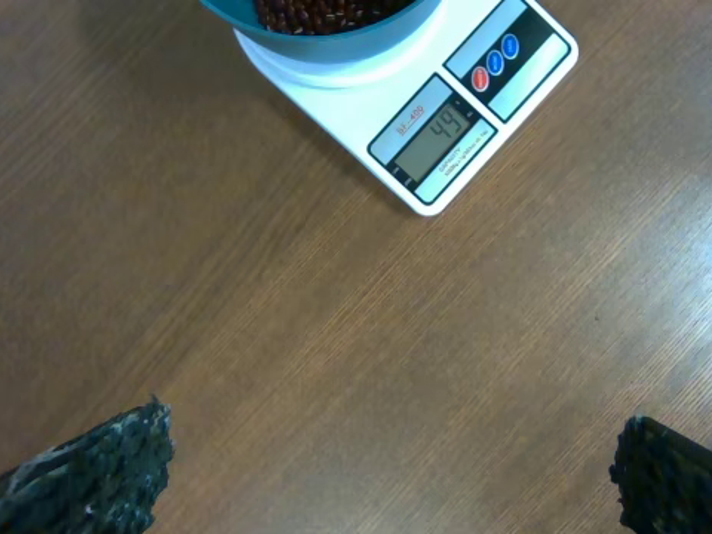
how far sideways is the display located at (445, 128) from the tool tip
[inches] 1.1 to the right
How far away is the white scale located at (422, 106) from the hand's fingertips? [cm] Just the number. 25.5
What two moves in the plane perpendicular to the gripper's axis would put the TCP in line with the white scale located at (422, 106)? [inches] 0.5 to the right; 1.2 up
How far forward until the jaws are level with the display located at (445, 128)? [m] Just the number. 0.248
